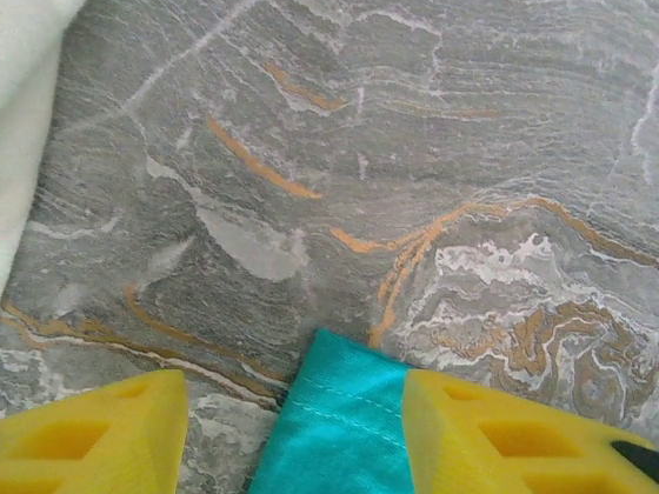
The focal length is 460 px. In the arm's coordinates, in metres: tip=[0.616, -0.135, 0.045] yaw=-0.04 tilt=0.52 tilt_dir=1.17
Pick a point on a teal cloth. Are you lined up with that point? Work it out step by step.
Teal cloth: at (335, 447)
Spot straight below the gripper: (280, 371)
Gap right in the image: about 0.013 m
Gap up in the image: about -0.019 m
Image right, in the arm's axes = (cos(yaw), sin(yaw)) = (cos(-0.04), sin(-0.04)) = (0.999, -0.040)
Image up, in the arm's axes = (-sin(yaw), cos(yaw)) = (0.040, 0.999)
Move = gap right * image right + gap up * image up = 0.013 * (0.999, -0.040) + (-0.019) * (0.040, 0.999) = (0.012, -0.020) m
Goal = tip + move = (0.616, -0.135) + (0.012, -0.020) = (0.628, -0.155) m
Distance to move = sqrt(0.012^2 + (-0.020)^2) = 0.023 m
Lined up (within 0.02 m)? 0.023 >= 0.02, so no
